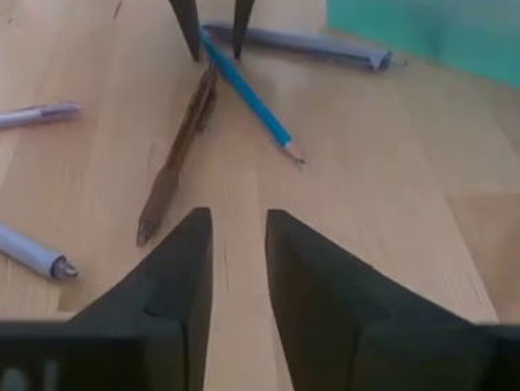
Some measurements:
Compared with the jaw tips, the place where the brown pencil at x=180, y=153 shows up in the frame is higher.
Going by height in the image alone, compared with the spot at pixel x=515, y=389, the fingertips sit higher.
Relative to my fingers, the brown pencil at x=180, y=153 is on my left.
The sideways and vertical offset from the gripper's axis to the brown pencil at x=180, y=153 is 0.021 m left and 0.029 m down.
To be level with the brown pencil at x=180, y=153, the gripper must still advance 0.145 m.
